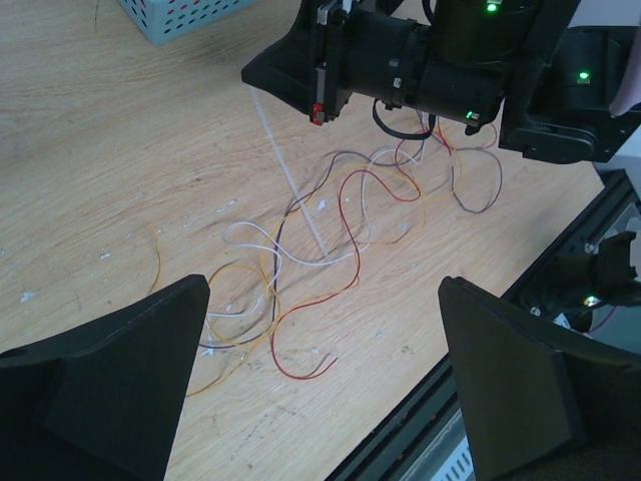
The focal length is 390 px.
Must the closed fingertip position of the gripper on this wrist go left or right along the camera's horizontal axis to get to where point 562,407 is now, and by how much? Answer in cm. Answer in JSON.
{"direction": "right", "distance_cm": 5.1}

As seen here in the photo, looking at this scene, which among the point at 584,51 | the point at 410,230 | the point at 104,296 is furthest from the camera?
the point at 410,230

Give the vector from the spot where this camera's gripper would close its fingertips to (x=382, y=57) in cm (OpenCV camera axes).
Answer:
(4.8, -14.4, 11.8)

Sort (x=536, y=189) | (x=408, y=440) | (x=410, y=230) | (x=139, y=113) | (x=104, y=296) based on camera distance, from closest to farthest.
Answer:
1. (x=104, y=296)
2. (x=139, y=113)
3. (x=408, y=440)
4. (x=410, y=230)
5. (x=536, y=189)

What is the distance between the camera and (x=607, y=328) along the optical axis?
65.2cm

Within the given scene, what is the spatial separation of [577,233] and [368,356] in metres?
0.444

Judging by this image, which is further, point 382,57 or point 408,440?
point 408,440

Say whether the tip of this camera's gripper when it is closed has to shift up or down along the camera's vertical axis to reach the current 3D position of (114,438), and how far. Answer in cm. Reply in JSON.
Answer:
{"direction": "down", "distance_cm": 2.5}

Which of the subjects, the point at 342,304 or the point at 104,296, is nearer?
the point at 104,296

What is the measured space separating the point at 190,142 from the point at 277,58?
0.145 m

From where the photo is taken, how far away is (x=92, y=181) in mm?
366

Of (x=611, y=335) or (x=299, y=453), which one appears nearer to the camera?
(x=299, y=453)

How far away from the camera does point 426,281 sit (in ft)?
1.672

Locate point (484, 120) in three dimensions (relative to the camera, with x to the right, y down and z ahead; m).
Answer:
(0.114, -0.084, 0.272)

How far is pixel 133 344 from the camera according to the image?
93 millimetres

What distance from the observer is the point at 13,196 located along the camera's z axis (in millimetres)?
339

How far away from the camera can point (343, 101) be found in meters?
0.310

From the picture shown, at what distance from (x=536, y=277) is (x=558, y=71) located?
0.418 m

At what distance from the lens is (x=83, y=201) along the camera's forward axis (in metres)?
0.361

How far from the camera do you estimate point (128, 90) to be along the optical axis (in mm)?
394

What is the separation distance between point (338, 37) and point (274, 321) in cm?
27.8

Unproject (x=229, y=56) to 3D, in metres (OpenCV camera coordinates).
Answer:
(-0.104, -0.211, 0.446)

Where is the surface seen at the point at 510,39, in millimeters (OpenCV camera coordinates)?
(105, -112, 216)

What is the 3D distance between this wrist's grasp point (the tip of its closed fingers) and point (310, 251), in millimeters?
299

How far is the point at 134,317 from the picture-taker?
9.9 cm

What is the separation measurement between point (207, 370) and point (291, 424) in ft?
0.349

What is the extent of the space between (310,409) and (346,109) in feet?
1.181
